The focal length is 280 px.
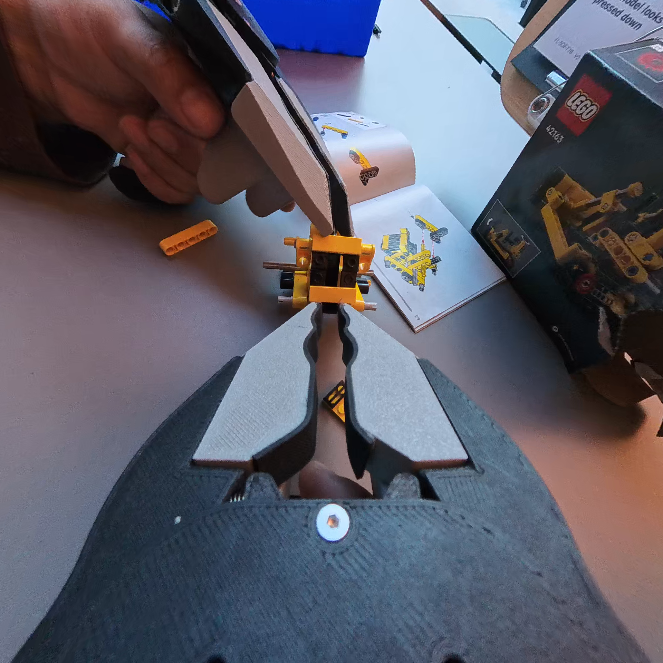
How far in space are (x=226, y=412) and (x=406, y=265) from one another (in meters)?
0.180

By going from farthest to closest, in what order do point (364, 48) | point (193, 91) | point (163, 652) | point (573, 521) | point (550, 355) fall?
point (364, 48), point (550, 355), point (573, 521), point (193, 91), point (163, 652)

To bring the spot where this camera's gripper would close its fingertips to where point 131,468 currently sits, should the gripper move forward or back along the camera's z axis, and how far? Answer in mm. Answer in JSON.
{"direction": "back", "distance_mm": 91}

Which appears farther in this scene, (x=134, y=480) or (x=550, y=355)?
(x=550, y=355)

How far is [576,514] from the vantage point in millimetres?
158

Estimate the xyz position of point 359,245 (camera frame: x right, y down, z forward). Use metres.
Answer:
(0.014, -0.043, 0.139)

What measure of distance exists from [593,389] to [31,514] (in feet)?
1.074

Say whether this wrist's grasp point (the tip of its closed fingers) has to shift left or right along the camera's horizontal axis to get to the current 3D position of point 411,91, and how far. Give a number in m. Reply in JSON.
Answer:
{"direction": "right", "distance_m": 0.097}

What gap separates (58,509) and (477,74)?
0.600 meters

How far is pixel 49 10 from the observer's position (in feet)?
0.424

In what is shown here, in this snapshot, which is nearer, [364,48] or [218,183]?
[218,183]

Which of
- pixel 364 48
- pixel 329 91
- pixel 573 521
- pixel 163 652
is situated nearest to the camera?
pixel 163 652

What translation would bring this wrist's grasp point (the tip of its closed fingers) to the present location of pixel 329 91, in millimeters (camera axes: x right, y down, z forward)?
(-1, -253, 156)

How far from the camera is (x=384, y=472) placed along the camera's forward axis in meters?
0.070

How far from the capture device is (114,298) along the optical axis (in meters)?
0.171

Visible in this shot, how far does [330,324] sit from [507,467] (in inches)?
5.30

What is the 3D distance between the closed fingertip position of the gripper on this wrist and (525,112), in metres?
0.246

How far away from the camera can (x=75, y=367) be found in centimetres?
15.1

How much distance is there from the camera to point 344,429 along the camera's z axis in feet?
0.521

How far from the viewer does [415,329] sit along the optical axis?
0.632ft

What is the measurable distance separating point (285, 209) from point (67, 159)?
155 millimetres

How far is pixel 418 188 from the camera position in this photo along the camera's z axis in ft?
0.840

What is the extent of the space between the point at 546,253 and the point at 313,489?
21.1 cm

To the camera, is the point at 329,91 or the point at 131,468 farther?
the point at 329,91

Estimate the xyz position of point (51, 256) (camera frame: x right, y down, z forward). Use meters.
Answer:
(-0.177, -0.048, 0.176)

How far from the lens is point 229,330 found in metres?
0.174

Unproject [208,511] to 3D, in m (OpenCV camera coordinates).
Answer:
(-0.023, 0.033, 0.051)
